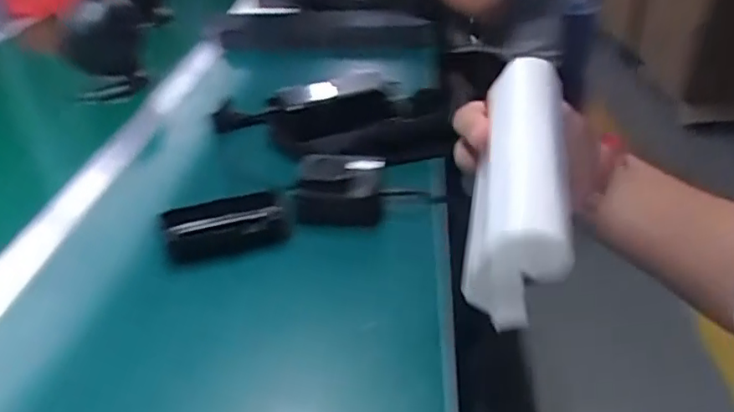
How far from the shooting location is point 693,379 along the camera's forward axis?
0.439 m

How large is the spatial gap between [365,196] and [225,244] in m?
0.130

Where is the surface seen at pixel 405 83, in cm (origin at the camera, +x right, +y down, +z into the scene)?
(6.2, -19.7, 95.4)

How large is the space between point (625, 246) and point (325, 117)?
37.4 centimetres

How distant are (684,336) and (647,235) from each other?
0.105 m

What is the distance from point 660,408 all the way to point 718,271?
0.127m

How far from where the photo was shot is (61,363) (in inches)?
19.04

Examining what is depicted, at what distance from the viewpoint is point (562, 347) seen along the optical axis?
0.449 metres

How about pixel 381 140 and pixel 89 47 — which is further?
pixel 89 47

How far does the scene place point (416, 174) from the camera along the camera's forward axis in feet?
1.995

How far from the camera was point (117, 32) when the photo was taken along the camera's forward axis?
2.629 ft

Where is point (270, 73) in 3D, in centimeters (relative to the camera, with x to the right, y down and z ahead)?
(-15.0, -20.6, 92.1)

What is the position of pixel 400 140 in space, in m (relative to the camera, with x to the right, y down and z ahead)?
(0.037, -0.072, 0.654)

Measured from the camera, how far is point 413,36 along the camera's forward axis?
3.181ft

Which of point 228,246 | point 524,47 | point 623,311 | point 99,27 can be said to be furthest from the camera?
point 524,47

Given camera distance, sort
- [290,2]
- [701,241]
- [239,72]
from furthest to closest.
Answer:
[290,2] → [239,72] → [701,241]

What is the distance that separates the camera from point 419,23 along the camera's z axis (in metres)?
0.950

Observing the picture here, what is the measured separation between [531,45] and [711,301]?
1.182 metres

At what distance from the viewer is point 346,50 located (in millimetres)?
871

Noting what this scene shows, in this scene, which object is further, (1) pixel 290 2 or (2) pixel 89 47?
(1) pixel 290 2

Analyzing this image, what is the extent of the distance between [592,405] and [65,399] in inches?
16.59

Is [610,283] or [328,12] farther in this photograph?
[328,12]

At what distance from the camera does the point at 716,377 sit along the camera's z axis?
434mm
